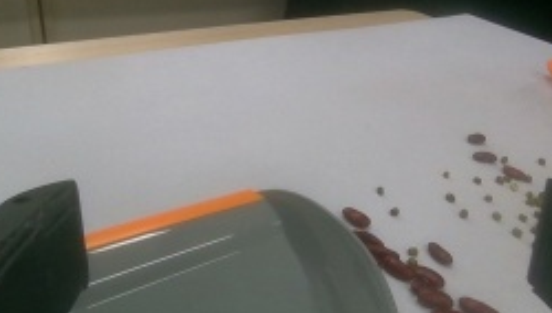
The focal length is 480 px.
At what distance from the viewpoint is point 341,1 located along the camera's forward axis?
1586 mm

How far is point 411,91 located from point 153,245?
11.58 inches

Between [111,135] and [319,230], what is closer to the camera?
[319,230]

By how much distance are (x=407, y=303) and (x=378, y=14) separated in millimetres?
584

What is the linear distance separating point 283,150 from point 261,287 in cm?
12.4

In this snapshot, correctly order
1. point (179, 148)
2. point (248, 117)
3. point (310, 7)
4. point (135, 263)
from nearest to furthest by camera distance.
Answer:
1. point (135, 263)
2. point (179, 148)
3. point (248, 117)
4. point (310, 7)

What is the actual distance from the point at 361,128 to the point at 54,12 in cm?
130.2

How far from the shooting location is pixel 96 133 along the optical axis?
0.987 feet

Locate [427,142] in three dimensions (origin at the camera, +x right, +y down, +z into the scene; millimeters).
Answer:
(109, -10, 350)

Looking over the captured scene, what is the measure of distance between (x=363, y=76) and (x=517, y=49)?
0.262 meters

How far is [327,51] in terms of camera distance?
492 mm

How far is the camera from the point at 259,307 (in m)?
0.196

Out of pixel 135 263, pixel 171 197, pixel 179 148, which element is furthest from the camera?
pixel 179 148

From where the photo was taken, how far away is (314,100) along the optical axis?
0.387 m

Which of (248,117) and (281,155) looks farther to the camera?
(248,117)

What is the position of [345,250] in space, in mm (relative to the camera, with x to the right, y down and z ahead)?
(29, 40, 202)

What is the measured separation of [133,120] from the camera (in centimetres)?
32.2

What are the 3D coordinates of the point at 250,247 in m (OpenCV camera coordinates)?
(-0.012, 0.043, 0.224)

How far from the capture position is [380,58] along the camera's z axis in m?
0.496

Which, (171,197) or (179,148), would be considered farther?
(179,148)

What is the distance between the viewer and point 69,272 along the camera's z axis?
0.082 m

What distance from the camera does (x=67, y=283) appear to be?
0.081 meters

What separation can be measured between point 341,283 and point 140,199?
0.382 feet
